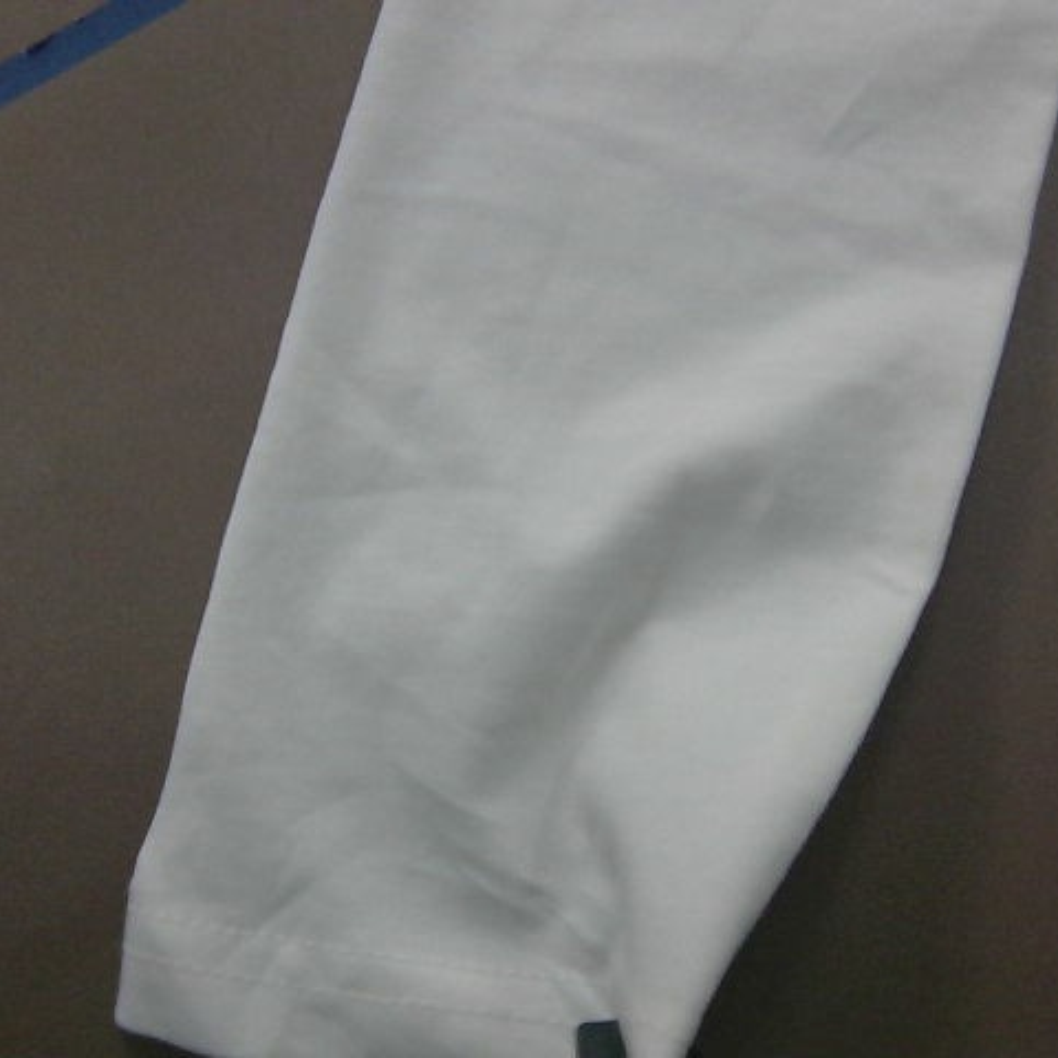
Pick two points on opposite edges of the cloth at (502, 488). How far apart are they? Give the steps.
Real span ~ 13.4 cm
Edge pixels: (261, 422), (922, 603)
Span in the image = sqrt((922 - 261)**2 + (603 - 422)**2) = 685 px
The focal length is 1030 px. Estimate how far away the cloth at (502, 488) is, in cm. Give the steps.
Distance = focal length * real span / span in the image = 1030 * 13.4 / 685 = 20.1 cm
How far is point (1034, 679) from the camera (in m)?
0.19
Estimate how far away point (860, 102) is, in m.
0.21
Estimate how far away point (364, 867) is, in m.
0.19
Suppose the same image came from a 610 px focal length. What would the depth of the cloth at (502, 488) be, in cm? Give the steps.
Distance = focal length * real span / span in the image = 610 * 13.4 / 685 = 11.9 cm
